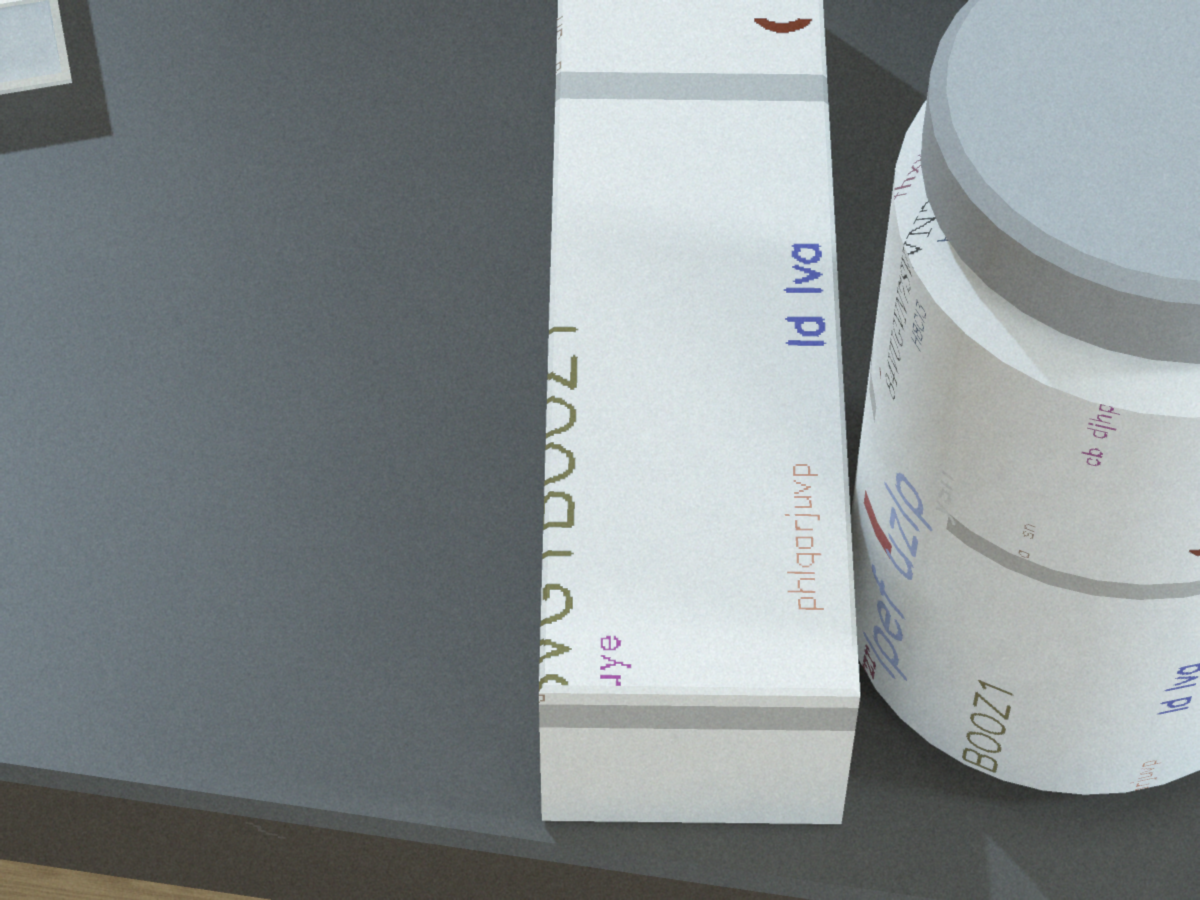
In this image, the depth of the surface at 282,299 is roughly 48.3 cm.
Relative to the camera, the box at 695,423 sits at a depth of 42.0 cm.
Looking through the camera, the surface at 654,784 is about 41.2 cm away.
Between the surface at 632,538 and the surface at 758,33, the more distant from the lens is the surface at 758,33.
